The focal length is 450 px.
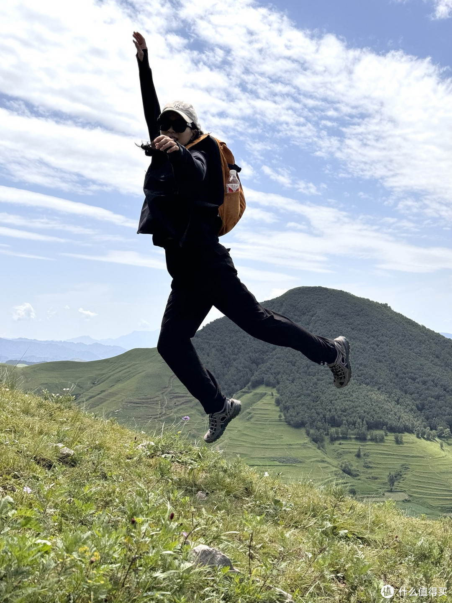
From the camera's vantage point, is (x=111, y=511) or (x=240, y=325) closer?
(x=111, y=511)

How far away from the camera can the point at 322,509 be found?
4.45m

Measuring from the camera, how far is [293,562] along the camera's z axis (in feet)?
9.86

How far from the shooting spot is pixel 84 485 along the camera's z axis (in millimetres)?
3637

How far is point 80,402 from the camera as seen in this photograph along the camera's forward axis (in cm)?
763

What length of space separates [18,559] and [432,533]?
434 centimetres

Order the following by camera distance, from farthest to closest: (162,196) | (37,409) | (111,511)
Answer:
(37,409) > (162,196) > (111,511)

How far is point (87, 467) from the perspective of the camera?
13.7ft

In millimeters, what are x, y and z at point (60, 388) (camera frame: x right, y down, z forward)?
(-3097, 1629, 8422)

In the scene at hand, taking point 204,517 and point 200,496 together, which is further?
point 200,496

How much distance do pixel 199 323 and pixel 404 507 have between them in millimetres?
5456

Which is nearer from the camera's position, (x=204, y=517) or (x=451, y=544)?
(x=204, y=517)

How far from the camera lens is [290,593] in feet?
8.63

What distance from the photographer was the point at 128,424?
283 inches

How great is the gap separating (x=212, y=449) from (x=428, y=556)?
2.69 m

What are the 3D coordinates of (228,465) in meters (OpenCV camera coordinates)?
(0.03, 1.87, 5.14)

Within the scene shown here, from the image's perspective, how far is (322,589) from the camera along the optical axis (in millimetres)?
2820

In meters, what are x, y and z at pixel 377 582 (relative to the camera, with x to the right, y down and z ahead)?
(0.97, 1.80, 2.89)

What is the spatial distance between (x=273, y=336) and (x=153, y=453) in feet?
6.84

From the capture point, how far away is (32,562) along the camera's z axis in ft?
6.01

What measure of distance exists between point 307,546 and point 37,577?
2.13 metres

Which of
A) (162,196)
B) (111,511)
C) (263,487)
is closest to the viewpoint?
(111,511)

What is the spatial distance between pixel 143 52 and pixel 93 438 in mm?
4092
